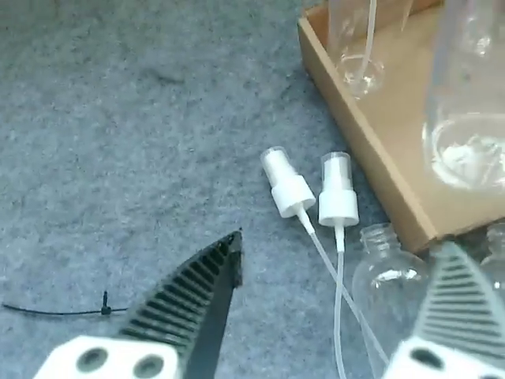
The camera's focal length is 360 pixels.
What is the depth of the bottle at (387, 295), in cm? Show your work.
Physical span ≈ 5.9 cm
Endpoints: (379, 343), (397, 238)
Span in pixels = √((397 − 379)² + (343 − 238)²) = 107 px
Distance from the camera = focal length × physical span ÷ span in pixels = 360 × 5.9 ÷ 107 = 19.9 cm
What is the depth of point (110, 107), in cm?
27.3
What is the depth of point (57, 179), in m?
0.261
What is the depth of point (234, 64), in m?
0.267
